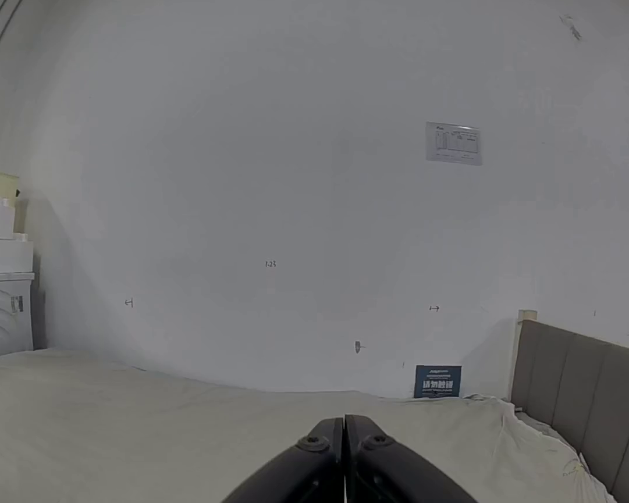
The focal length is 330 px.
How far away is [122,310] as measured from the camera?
1.300m

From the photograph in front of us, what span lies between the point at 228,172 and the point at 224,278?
0.414 m

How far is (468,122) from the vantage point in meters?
1.155

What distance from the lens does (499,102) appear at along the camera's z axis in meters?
1.141

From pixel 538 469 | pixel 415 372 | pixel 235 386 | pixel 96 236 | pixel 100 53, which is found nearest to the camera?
pixel 538 469

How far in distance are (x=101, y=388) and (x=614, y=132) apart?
92.85 inches

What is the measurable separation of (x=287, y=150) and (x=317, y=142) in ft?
0.393

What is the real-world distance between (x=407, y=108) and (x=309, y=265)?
72.2 centimetres

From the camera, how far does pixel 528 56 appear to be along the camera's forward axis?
3.697 feet

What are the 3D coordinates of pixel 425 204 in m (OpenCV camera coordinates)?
(0.402, -0.175, 1.162)

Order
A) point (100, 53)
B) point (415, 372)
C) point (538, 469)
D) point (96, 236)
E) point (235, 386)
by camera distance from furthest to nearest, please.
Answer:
point (100, 53) → point (96, 236) → point (235, 386) → point (415, 372) → point (538, 469)

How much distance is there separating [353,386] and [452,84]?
1265mm

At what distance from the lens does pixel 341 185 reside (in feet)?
3.959

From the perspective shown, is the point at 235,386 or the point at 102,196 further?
the point at 102,196

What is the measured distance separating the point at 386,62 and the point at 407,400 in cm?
131.4

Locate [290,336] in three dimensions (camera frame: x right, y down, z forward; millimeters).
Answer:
(-94, 312, 1193)

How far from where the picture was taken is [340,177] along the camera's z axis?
120.9 cm

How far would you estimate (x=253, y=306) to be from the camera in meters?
1.219

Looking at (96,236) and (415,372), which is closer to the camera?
(415,372)

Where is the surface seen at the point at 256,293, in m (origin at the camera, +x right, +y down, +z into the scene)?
(-0.217, 0.154, 1.222)

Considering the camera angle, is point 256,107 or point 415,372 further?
point 256,107

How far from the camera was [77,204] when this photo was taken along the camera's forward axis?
4.522 feet

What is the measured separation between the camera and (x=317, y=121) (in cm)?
123.5
